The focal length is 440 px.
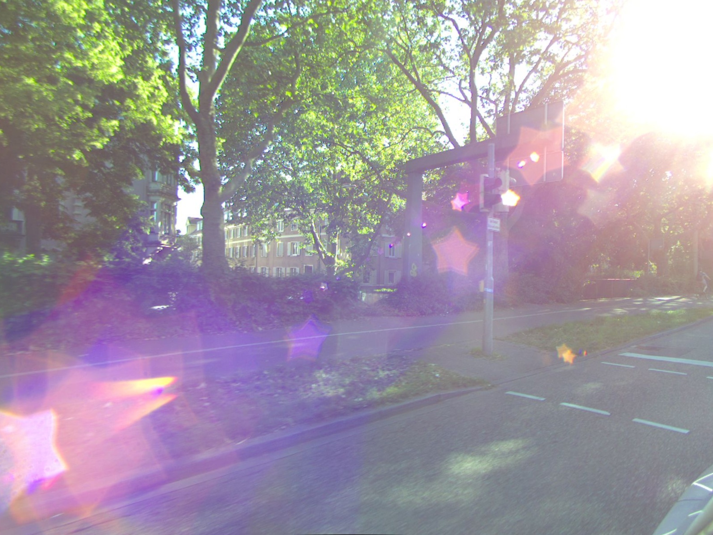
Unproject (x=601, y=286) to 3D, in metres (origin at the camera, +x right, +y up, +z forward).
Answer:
(15.09, -1.09, 27.44)

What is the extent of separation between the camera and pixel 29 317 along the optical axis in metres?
7.04

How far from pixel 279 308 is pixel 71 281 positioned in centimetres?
419

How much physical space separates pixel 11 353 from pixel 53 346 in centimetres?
61

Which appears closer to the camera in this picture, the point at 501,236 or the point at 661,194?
the point at 501,236

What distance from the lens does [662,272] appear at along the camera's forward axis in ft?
102

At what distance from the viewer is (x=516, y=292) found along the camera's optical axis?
648 inches

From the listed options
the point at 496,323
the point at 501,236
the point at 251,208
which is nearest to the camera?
the point at 496,323

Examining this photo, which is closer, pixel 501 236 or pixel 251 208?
pixel 501 236

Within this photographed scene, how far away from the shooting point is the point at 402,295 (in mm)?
13306

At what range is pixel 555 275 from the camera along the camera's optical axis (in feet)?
63.7

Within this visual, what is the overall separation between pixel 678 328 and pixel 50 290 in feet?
47.9

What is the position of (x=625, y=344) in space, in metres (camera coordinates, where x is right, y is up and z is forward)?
(5.61, -1.54, 9.30)

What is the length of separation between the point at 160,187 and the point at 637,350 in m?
31.4

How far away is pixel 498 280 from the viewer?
15.3 m

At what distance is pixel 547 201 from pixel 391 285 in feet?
37.1

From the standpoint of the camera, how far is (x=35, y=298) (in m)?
6.99

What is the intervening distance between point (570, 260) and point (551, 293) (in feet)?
11.2

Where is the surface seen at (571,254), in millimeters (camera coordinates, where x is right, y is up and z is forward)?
(9713, 563, 20041)

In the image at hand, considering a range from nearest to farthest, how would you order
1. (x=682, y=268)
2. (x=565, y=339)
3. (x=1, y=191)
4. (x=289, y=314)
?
(x=565, y=339)
(x=289, y=314)
(x=1, y=191)
(x=682, y=268)

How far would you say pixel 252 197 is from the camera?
35203mm

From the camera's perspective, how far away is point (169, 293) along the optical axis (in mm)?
8872

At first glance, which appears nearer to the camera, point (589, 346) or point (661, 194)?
point (589, 346)
